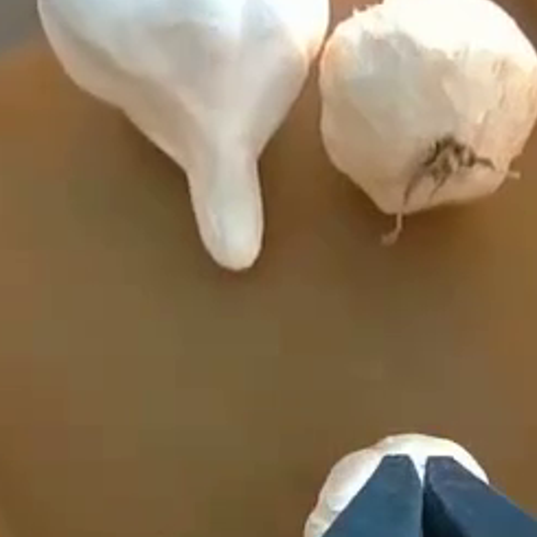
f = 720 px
gripper aperture needed for the garlic bulb near (428, 60)? Tell me briefly. Answer: Around 1.8 inches, I'd say.
How far off is the garlic bulb near (428, 60) from whoever took this picture? Tell me briefly. Answer: Approximately 5.2 inches.
